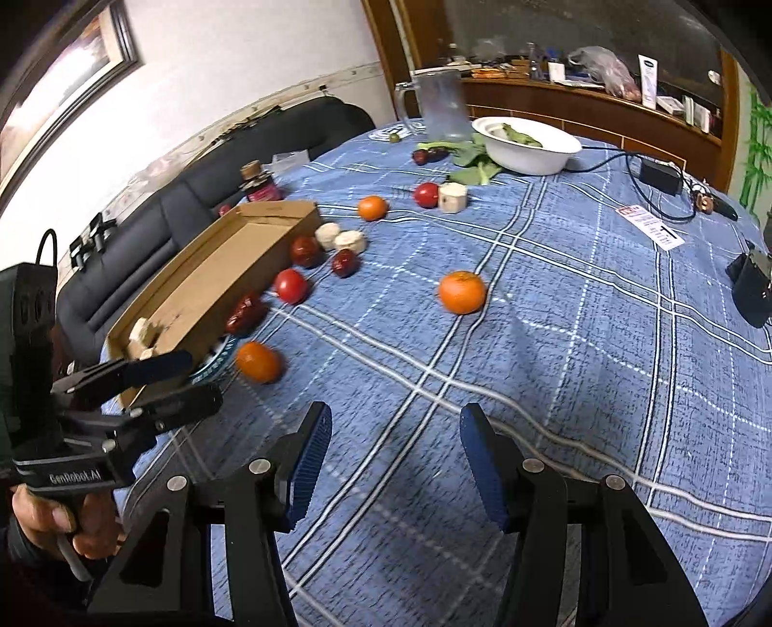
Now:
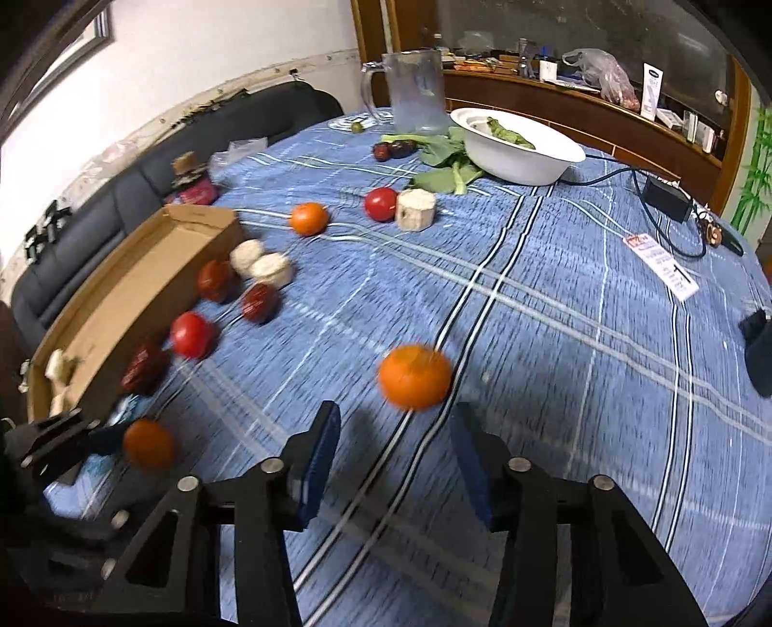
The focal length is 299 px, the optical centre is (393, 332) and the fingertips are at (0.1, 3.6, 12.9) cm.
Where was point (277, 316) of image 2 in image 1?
[358, 271]
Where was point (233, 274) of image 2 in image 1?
[318, 246]
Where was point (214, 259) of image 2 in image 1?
[302, 236]
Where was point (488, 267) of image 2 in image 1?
[507, 232]
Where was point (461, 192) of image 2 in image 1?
[486, 183]
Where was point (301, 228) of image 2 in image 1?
[367, 214]
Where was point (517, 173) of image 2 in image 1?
[528, 167]
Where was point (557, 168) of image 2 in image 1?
[560, 160]
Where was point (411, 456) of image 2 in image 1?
[462, 340]
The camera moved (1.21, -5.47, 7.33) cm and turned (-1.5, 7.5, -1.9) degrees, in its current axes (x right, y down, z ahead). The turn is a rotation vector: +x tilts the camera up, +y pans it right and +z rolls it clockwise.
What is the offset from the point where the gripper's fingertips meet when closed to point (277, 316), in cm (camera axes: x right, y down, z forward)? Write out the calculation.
In image 1: (358, 271)
Lens distortion: small
Without the rotation = (358, 271) rotated by (1.5, -7.5, 1.9) degrees = (319, 259)
Disparity in y = 259 - 316 = -57 px
Pixels from centre = 259 - 332 = -73 px
Depth = (focal length · move down - pixels from centre · move ahead) / disparity = (299 · (-5.47) - (-73) · 7.33) / (-57) = (-1635.53 - (-535.09)) / (-57) = -1100.44 / (-57) = 19.3 cm
Right of the camera ≈ -8.0 cm
Down from the camera ≈ -1.1 cm
From the fingertips = (right, down, depth) - fingertips = (-8.0, -1.1, 19.3) - (0.1, 3.6, 12.9) = (-8.1, -4.7, 6.4) cm
Would closing now pinch that exact spot? no
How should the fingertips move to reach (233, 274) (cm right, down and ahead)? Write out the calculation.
In image 1: (318, 246)
Lens distortion: too large to triangulate
Depth by eye ≈ 20.5 cm
Right of the camera ≈ -12.5 cm
Down from the camera ≈ -4.5 cm
From the fingertips = (right, down, depth) - fingertips = (-12.5, -4.5, 20.5) - (0.1, 3.6, 12.9) = (-12.6, -8.1, 7.6) cm
Would closing now pinch that exact spot? no
